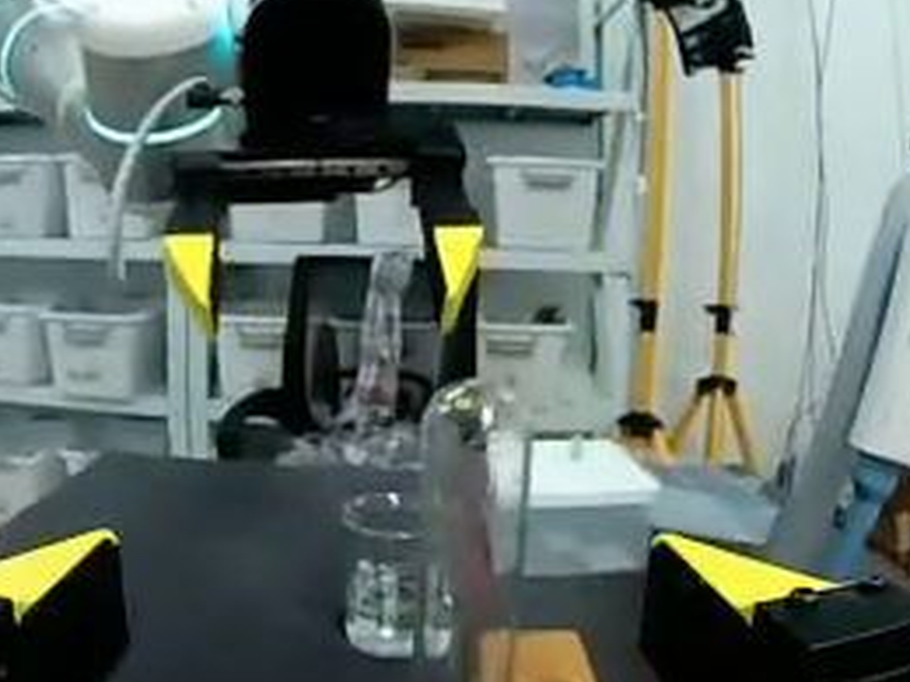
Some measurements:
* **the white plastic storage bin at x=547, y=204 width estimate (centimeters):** 25.3
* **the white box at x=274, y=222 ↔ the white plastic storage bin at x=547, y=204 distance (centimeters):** 69.3
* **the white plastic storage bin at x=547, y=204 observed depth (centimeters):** 182.7
